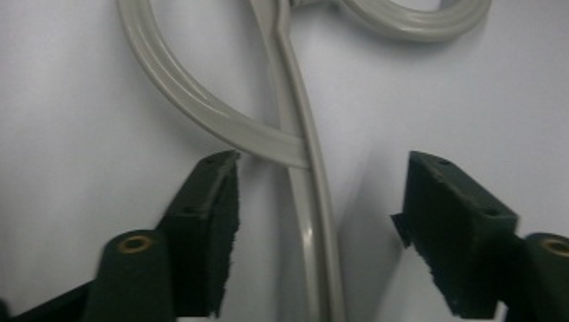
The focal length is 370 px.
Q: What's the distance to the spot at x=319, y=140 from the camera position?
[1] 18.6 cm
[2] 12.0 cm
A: 2
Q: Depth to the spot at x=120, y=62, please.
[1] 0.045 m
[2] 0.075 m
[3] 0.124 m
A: 3
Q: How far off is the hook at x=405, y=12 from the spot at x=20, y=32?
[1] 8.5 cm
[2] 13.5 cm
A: 2
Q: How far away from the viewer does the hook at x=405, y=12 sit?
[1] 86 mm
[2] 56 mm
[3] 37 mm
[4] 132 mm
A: 4
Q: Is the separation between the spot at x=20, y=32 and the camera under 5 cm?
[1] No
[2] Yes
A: 1
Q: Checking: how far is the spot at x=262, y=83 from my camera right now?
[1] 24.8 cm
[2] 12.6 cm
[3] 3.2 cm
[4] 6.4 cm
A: 2
